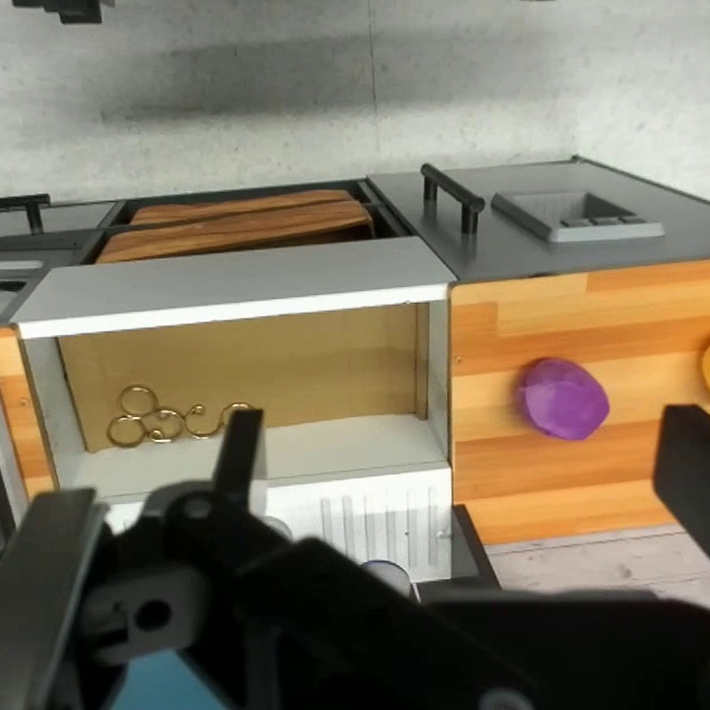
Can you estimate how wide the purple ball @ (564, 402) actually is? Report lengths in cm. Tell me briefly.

To grasp the purple ball @ (564, 402), the gripper must open about 6.8 cm.

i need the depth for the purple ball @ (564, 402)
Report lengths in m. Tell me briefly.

The estimated depth of the purple ball @ (564, 402) from the camera is 0.552 m.

